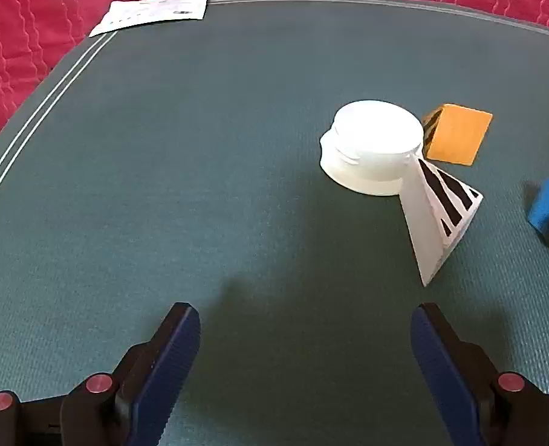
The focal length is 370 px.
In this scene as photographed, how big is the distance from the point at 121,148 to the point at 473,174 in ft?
0.731

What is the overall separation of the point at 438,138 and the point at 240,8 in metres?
0.326

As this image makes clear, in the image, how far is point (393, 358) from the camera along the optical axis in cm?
13.4

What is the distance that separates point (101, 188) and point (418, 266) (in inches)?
7.00

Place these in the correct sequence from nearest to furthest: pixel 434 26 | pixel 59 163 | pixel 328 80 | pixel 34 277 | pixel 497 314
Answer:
1. pixel 497 314
2. pixel 34 277
3. pixel 59 163
4. pixel 328 80
5. pixel 434 26

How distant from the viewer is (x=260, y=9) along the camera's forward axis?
1.295ft

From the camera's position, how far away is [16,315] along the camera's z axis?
0.150 metres

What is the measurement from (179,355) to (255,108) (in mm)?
193

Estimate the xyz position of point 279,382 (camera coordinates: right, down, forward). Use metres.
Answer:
(0.001, 0.060, 0.132)

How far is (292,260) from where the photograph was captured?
0.168 m

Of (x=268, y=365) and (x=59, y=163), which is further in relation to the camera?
(x=59, y=163)

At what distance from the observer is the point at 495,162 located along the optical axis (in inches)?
8.19

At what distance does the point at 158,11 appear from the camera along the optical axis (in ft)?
1.300

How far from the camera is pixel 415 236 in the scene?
16.4 centimetres

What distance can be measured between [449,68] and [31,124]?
14.64 inches

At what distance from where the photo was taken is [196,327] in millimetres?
113

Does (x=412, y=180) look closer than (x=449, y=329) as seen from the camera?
No

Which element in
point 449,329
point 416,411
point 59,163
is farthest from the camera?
point 59,163

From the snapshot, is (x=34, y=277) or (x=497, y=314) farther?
(x=34, y=277)

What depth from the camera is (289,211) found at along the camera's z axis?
7.34 inches

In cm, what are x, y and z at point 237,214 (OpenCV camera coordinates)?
(-1.9, -0.4, 18.7)

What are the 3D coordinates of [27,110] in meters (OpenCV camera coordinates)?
(-0.225, -0.098, 0.273)

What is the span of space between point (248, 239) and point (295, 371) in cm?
6.7
